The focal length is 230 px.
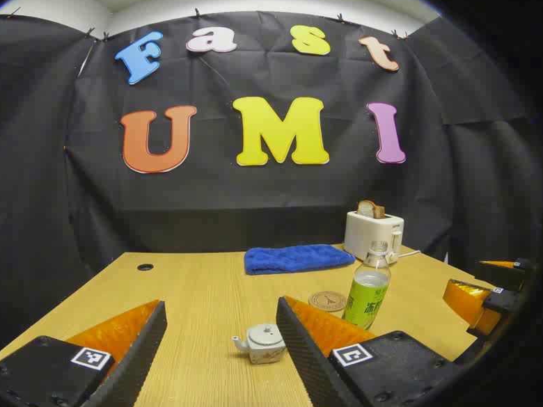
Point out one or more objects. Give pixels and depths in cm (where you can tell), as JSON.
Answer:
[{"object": "folded blue towel", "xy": [296, 258], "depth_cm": 65.4}, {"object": "wooden table", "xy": [198, 290], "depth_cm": 47.6}, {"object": "white toaster", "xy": [374, 232], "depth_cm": 61.4}, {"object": "small white teapot", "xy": [263, 344], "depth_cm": 23.7}, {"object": "uncapped water bottle", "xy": [368, 284]}, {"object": "round coaster", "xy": [328, 300], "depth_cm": 44.8}]

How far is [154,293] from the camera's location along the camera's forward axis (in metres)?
0.431

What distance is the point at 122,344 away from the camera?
67 millimetres

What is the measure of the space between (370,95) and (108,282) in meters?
1.222

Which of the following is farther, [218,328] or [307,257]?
[307,257]

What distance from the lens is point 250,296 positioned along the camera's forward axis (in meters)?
0.469

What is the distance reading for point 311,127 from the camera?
779mm

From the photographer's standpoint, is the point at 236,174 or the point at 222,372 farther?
the point at 236,174

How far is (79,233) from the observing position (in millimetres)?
621

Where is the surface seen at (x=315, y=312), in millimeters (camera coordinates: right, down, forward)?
(30, 73, 120)

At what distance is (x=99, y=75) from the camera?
0.630m

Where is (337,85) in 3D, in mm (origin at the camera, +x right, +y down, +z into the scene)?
(316, -559, 799)

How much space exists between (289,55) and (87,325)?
1212 mm

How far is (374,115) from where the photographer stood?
0.793m

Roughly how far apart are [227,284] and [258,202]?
33.9cm

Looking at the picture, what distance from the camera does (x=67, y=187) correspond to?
1.927ft

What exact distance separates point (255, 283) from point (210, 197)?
36.3cm

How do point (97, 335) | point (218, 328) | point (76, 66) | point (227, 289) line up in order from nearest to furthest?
point (97, 335) < point (218, 328) < point (227, 289) < point (76, 66)
